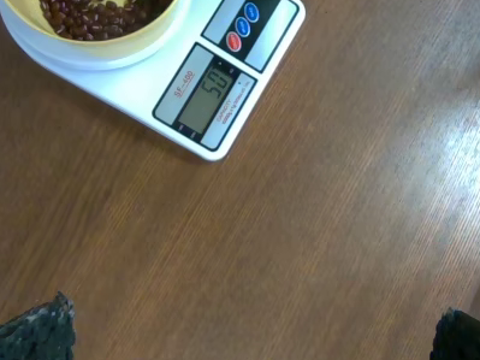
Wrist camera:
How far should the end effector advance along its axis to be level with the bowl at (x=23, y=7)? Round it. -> 20 cm
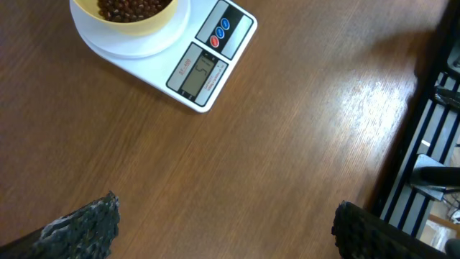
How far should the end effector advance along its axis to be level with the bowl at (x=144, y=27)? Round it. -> 20 cm
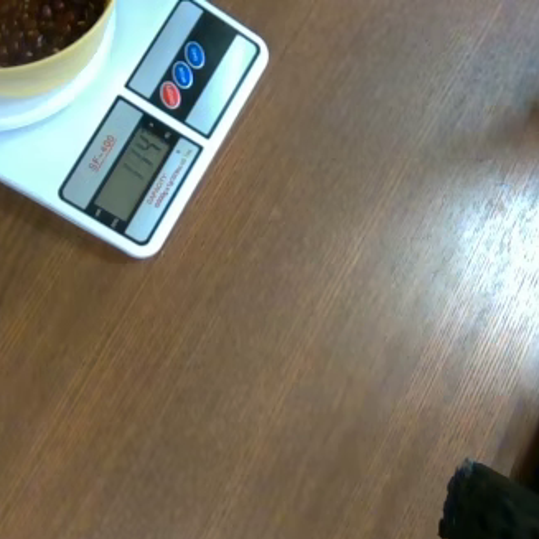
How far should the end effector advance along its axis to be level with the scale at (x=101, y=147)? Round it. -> 23 cm
